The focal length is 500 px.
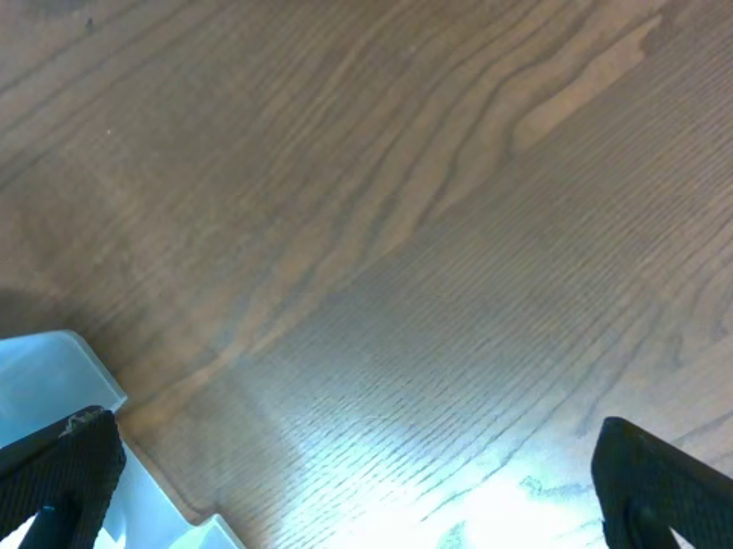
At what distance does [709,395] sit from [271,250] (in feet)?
1.00

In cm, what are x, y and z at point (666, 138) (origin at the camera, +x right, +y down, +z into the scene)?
(19.1, -8.7, 31.9)

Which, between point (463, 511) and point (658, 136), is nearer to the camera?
point (658, 136)

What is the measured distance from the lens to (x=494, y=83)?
0.32 m

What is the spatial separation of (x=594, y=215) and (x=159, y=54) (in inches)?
11.84

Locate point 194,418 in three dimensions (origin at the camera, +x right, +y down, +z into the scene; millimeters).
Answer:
(-119, 100, 338)

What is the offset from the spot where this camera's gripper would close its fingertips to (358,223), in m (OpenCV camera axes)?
(-0.002, -0.068, 0.230)

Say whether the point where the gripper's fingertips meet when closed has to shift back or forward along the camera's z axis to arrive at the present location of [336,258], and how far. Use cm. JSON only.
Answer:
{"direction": "forward", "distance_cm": 23.2}

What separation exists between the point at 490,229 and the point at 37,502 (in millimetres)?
290

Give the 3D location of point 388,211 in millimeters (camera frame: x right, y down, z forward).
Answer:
(14, -41, 324)

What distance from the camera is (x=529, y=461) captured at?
33.9cm

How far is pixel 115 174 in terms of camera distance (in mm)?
322

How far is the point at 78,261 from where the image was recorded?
32.8 centimetres

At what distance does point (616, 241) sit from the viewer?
32.5 cm

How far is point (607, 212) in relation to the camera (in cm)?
32.4

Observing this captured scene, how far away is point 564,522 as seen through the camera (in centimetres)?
34.3

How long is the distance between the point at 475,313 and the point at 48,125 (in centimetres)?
31.0

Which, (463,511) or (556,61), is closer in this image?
(556,61)

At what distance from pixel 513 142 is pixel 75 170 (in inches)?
11.37

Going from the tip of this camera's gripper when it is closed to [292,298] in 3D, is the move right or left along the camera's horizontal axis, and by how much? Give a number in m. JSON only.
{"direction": "left", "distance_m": 0.046}

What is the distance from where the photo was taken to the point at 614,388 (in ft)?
1.10

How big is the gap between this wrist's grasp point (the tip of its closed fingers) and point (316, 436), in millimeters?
257

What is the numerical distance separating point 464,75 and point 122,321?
27.9 centimetres

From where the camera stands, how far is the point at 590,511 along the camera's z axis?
0.34 metres
